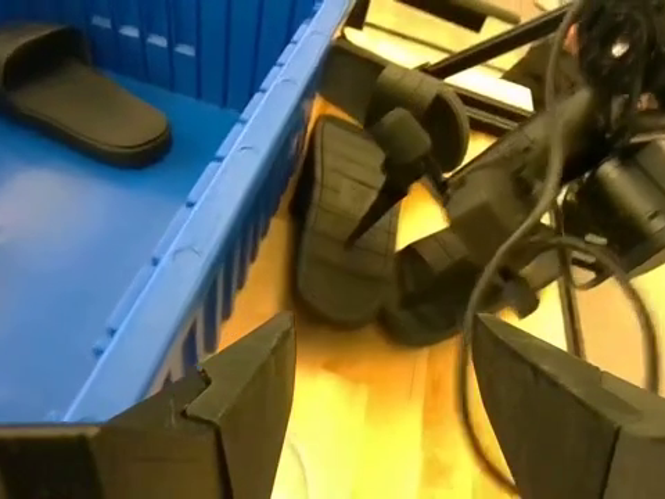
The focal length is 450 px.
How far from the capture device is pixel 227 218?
0.581ft

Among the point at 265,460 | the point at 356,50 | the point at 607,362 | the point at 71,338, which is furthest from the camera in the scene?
the point at 356,50

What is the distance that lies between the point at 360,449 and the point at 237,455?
294 millimetres

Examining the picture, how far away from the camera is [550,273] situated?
1.444ft

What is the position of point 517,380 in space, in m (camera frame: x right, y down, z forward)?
(0.034, 0.024, 0.082)

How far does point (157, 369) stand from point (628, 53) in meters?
0.283

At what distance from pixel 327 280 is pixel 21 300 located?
0.765 ft

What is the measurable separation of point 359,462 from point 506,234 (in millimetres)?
194

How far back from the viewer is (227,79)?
50.8 cm

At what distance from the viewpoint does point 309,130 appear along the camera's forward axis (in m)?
0.528

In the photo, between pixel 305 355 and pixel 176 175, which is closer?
pixel 305 355

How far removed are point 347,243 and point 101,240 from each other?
212 mm

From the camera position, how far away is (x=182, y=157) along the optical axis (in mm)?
472

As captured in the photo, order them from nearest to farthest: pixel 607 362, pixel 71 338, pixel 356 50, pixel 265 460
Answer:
1. pixel 265 460
2. pixel 71 338
3. pixel 607 362
4. pixel 356 50

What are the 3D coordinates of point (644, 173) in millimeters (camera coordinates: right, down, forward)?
(190, -46, 266)

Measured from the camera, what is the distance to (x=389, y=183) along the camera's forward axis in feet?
1.094

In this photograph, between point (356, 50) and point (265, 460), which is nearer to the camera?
point (265, 460)

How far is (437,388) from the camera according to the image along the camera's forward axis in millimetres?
375

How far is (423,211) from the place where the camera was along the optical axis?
0.506 m

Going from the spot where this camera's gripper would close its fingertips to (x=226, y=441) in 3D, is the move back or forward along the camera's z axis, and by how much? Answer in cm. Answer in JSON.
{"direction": "back", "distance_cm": 4.9}

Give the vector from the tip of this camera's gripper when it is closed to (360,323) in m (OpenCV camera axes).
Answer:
(0.009, 0.037, 0.237)

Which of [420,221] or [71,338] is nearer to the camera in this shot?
[71,338]

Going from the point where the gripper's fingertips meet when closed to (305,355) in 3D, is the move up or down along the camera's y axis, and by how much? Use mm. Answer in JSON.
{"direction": "down", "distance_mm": 67}

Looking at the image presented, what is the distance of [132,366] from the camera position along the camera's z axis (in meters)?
0.134

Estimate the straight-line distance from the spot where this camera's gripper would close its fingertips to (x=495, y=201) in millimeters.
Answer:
194

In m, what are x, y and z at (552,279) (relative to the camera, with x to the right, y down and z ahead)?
(0.226, 0.031, 0.453)

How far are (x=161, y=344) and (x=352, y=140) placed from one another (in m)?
0.352
